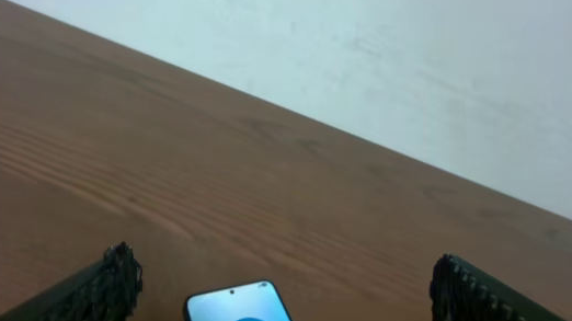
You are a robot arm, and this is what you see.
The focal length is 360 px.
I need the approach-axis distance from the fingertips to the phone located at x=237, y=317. 4.2 in
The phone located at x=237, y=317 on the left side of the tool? yes
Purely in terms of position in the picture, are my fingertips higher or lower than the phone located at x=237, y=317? higher
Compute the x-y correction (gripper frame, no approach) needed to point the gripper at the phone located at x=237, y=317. left by 1.3 in and down by 5.9 in
